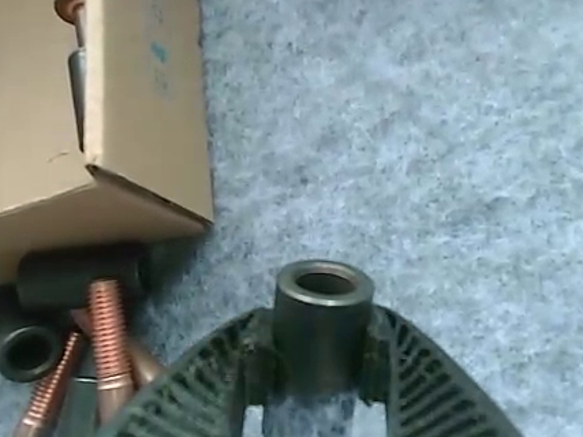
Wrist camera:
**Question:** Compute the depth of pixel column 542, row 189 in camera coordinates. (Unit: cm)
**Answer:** 15.4 centimetres

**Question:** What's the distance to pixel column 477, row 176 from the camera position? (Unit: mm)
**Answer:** 162 millimetres

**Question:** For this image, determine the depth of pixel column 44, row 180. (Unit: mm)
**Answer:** 227 millimetres

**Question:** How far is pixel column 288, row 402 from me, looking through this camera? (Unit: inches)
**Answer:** 4.7 inches

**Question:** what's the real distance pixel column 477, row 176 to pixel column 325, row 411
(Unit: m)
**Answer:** 0.078 metres

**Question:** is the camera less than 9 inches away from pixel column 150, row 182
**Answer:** yes

